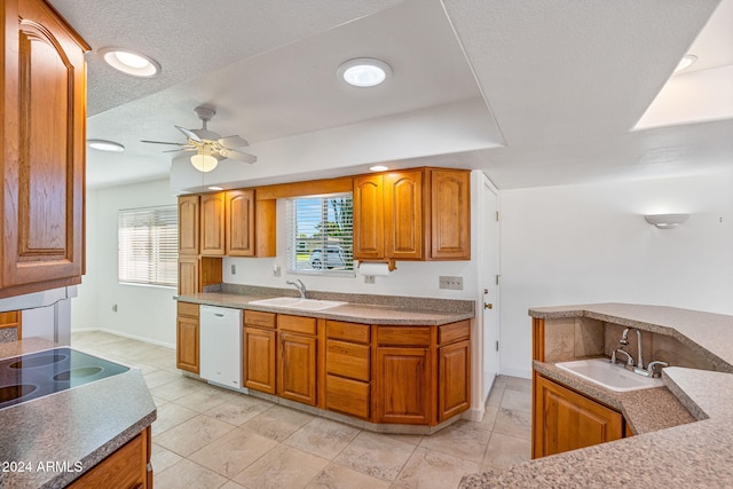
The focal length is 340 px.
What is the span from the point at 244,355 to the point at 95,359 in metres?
1.76

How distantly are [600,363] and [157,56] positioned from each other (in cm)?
271

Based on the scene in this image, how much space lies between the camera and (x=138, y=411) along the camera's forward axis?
1.22 metres

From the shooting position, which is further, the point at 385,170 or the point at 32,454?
the point at 385,170

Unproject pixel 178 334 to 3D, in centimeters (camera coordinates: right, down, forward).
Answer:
(-223, 107, 403)

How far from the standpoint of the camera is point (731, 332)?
166 cm

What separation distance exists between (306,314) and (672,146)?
118 inches

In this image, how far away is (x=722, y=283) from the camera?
307cm

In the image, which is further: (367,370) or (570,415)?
(367,370)

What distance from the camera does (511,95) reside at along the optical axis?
62.6 inches

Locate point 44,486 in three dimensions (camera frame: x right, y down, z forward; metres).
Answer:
(-0.79, 0.59, 0.83)

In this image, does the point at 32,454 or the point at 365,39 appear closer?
the point at 32,454

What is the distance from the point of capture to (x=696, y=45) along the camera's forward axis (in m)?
1.69

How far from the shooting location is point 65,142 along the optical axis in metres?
1.10

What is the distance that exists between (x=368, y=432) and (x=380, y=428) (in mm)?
108

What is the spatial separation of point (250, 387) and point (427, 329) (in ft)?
6.44

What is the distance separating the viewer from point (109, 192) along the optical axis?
5.99m

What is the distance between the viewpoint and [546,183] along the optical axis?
11.7 ft

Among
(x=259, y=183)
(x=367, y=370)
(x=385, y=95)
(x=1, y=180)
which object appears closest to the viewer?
(x=1, y=180)

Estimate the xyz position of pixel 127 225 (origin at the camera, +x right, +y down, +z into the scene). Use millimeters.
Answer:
(-4005, -327, 5715)

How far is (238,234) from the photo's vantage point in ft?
13.0

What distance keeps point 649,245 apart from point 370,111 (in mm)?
3001

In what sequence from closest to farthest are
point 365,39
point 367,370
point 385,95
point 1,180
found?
point 1,180 < point 365,39 < point 385,95 < point 367,370
